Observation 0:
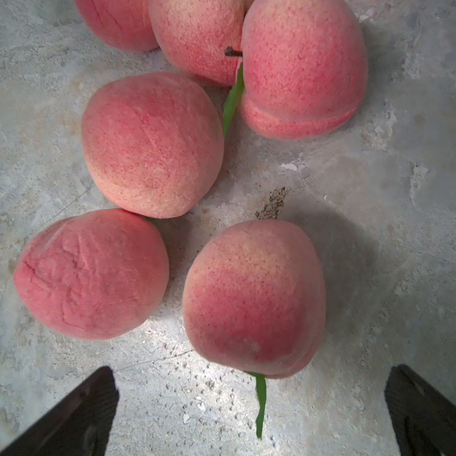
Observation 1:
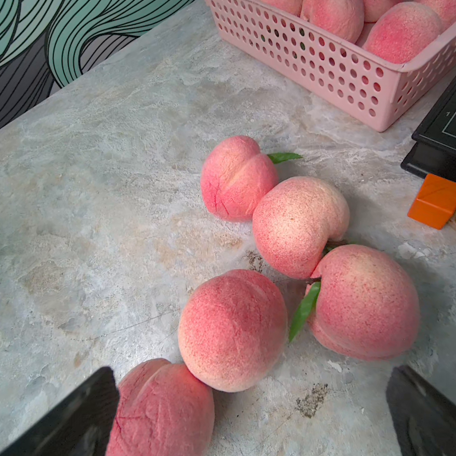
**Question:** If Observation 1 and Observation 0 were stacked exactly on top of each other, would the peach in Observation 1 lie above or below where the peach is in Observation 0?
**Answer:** below

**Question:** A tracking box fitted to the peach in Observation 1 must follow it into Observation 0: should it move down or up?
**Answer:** up

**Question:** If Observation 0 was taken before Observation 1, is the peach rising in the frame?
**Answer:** no

